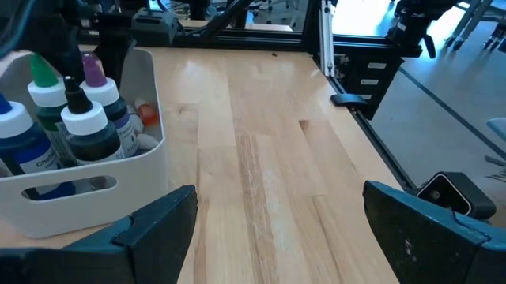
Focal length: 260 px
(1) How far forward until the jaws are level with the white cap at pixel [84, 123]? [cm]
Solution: about 8.1 centimeters
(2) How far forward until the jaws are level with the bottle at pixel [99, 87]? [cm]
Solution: about 12.3 centimeters
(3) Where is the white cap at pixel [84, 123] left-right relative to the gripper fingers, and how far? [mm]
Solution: left by 134 millimeters
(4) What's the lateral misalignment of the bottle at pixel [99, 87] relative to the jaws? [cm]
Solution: left by 14.3 centimeters
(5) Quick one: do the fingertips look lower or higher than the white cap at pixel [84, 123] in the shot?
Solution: lower
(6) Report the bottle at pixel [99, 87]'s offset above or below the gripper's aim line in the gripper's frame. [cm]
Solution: up by 2.8 centimeters
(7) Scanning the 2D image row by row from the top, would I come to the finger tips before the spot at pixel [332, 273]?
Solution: yes
